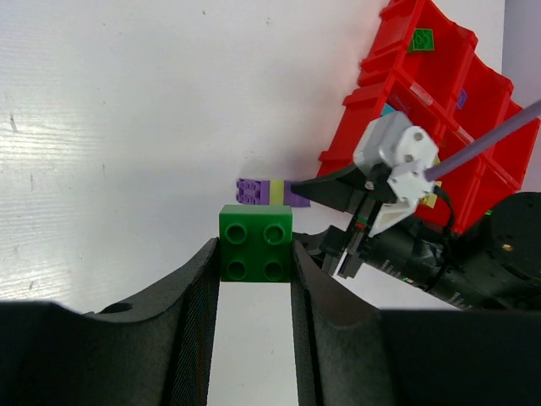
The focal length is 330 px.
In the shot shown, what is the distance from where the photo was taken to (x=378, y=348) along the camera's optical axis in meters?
0.04

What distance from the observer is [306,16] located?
0.43m

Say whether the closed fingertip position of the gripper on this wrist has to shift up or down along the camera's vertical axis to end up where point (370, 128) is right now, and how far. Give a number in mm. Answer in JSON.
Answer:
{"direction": "up", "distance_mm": 68}

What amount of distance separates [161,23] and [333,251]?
0.30 m

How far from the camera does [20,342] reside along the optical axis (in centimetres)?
3.1

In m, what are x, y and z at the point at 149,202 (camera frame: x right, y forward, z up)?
(-0.134, 0.367, 0.003)

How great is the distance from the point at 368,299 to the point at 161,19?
0.49 meters

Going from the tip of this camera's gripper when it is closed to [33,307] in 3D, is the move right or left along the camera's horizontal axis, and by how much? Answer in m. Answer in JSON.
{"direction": "left", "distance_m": 0.019}

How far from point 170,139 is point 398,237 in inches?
10.19

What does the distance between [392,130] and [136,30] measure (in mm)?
288

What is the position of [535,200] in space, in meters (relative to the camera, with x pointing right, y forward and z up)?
(0.164, 0.201, 0.003)

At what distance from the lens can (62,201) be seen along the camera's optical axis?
1.077 ft

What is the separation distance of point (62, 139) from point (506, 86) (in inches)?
24.98

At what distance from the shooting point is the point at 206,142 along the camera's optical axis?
0.39 meters

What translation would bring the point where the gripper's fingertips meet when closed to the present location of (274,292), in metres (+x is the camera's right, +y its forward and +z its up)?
(0.013, 0.308, -0.103)

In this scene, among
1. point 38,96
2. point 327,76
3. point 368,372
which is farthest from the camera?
point 327,76

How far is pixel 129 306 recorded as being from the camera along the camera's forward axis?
0.248ft

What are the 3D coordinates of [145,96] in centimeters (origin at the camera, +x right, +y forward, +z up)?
(-13.3, 35.3, 11.7)

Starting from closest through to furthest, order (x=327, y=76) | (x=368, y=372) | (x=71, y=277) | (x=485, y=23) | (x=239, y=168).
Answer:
(x=368, y=372) → (x=71, y=277) → (x=239, y=168) → (x=327, y=76) → (x=485, y=23)

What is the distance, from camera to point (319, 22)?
44.4cm

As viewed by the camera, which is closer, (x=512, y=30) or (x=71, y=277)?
(x=71, y=277)

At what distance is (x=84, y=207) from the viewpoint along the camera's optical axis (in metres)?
0.34

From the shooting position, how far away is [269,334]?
0.46 m

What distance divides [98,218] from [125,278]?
7.3cm

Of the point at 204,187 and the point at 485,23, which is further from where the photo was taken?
the point at 485,23

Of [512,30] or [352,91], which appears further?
[512,30]

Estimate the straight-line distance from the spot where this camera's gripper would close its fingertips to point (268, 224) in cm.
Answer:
1.5
